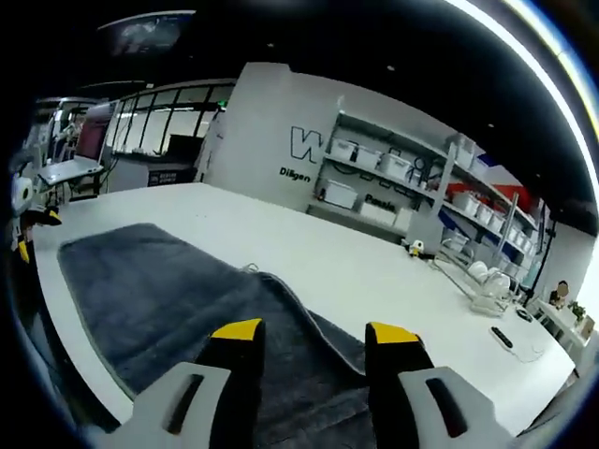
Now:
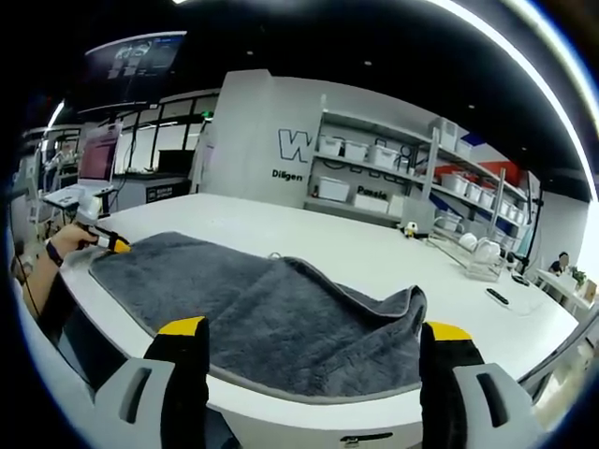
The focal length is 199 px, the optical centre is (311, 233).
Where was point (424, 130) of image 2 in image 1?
[441, 144]
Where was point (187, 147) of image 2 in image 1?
[198, 134]
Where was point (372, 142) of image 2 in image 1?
[386, 150]
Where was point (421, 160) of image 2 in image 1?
[434, 175]
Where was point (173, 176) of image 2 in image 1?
[179, 162]
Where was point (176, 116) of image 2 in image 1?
[191, 102]
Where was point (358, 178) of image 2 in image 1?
[368, 186]
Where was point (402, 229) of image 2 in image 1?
[407, 247]
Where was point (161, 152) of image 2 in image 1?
[172, 136]
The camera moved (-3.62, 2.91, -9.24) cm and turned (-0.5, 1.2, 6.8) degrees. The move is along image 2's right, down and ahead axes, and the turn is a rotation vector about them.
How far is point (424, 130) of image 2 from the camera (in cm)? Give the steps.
Same point in image 1: (441, 144)
Lens distortion: too large to triangulate
Depth ≈ 250.0 cm
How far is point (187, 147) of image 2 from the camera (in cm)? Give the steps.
Same point in image 1: (198, 134)
Lens distortion: too large to triangulate
Depth ≈ 323.9 cm
